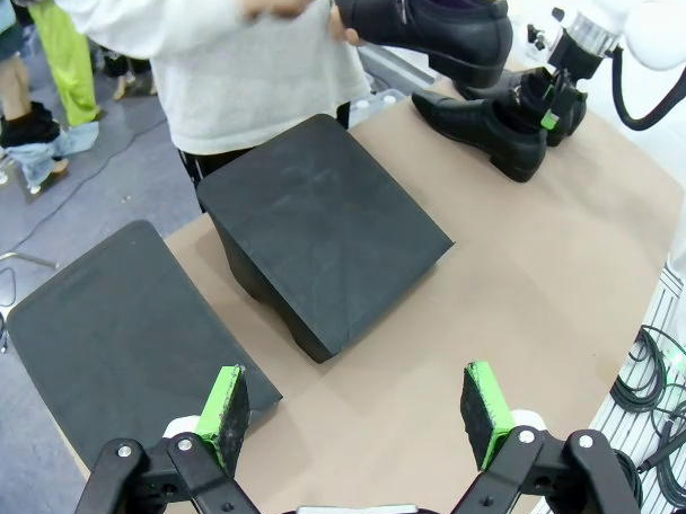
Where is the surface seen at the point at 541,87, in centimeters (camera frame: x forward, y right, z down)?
(58.1, 32.7, -28.2)

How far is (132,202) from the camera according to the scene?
5.626 ft

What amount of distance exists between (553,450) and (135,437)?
0.375 metres

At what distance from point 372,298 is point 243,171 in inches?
8.31

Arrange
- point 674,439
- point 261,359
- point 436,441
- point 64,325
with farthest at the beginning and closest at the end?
1. point 674,439
2. point 261,359
3. point 436,441
4. point 64,325

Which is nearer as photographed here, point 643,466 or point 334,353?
point 334,353

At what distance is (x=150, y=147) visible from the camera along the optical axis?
1909 millimetres

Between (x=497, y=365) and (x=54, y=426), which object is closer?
(x=497, y=365)

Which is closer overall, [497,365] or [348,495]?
[348,495]

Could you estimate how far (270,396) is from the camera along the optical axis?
386 mm

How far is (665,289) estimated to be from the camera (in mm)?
733

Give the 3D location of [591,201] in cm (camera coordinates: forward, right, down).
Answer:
(65.4, 46.1, -10.5)

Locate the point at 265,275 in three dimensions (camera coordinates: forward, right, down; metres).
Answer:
(0.431, -0.083, 0.020)

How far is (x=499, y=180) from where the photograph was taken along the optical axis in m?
0.656

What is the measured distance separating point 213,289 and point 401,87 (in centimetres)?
193.5

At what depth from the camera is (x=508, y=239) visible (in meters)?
0.590

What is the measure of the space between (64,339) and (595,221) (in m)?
0.800

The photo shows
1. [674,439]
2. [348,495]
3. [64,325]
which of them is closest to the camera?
[64,325]

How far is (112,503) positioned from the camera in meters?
0.070

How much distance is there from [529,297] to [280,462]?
0.398 m

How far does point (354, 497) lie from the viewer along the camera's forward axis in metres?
0.390

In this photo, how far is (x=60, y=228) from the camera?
162.1 centimetres

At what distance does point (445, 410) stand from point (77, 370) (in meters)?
0.410
